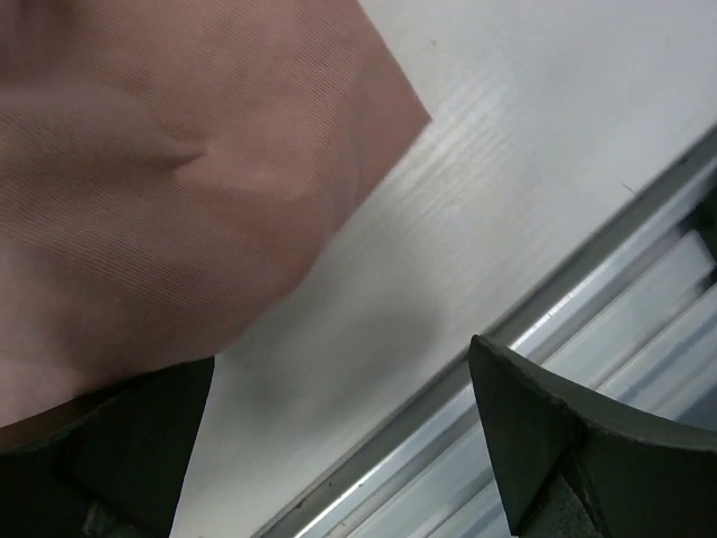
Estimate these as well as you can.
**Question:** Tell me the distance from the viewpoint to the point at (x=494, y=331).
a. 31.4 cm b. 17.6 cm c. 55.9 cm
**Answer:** b

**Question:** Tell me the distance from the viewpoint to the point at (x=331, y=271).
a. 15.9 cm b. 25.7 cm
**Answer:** a

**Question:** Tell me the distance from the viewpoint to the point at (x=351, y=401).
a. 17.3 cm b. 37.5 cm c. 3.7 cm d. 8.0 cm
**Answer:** a

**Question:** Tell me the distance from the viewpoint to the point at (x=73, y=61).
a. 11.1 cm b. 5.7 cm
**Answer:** a

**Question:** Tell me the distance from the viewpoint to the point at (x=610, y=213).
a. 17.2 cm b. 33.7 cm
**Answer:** a

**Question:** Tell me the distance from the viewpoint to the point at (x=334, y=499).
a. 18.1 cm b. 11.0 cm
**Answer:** a

